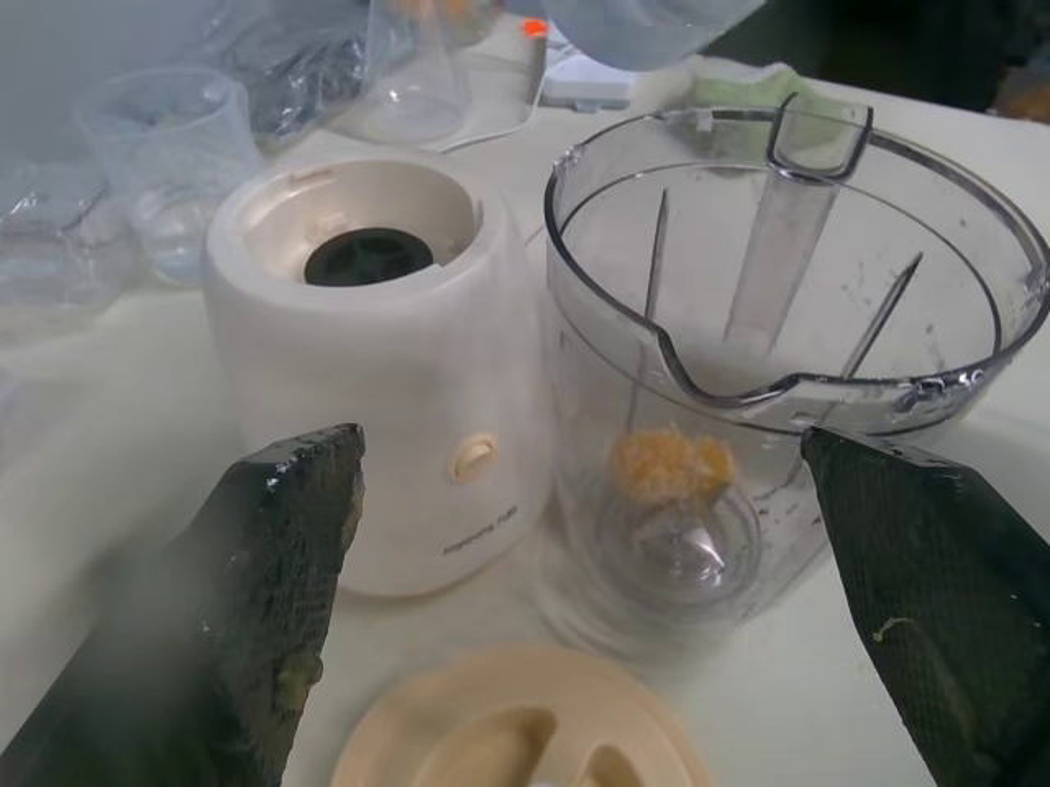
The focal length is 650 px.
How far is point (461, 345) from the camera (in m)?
0.202
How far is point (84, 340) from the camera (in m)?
0.386
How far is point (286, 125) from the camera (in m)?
0.533
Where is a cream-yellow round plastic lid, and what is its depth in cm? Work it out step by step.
Position in the image: (530, 714)
Endpoints: (366, 716), (671, 716)
Size in the image = 671 - 366 = 305 px
Physical size ≈ 11.0 cm
Depth = focal length * physical size / size in the image = 650 * 11.0 / 305 = 23.4 cm
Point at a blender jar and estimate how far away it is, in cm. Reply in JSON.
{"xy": [766, 274], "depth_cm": 23.6}
